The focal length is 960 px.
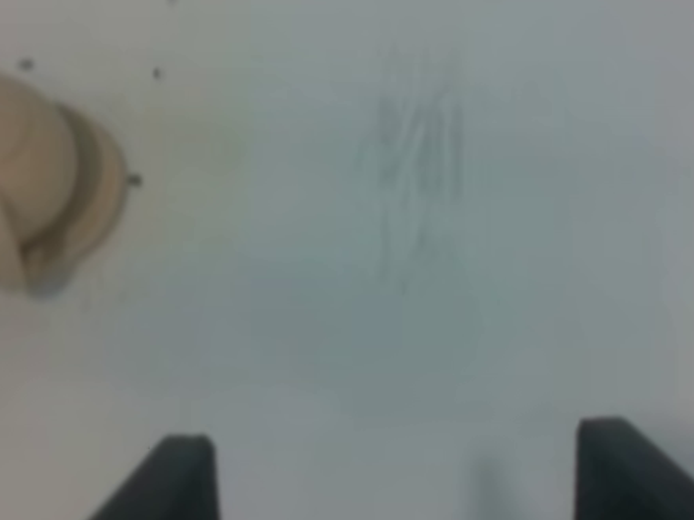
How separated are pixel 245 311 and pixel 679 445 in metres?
0.20

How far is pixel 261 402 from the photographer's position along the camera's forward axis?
1.380 ft

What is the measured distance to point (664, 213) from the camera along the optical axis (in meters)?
0.48

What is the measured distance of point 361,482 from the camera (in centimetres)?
40.7

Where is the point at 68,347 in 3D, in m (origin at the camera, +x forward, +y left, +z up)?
(0.426, 0.122, -0.038)

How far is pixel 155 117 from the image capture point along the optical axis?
490 millimetres

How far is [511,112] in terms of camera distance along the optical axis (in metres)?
0.51

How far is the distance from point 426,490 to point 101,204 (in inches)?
7.82

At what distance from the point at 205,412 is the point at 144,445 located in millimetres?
28

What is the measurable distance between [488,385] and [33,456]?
195mm

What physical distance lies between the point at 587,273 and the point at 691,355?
59 mm

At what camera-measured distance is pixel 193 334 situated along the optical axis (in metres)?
0.43

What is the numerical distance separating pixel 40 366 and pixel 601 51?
13.18 inches

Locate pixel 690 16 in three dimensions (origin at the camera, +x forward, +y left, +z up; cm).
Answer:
(54.2, -19.4, 13.8)

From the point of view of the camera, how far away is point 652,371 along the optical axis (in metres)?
0.44

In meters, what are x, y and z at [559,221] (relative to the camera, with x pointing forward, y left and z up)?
(0.474, -0.105, 0.019)

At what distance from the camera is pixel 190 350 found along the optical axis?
42.9cm

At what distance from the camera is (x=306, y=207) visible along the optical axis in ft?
1.54
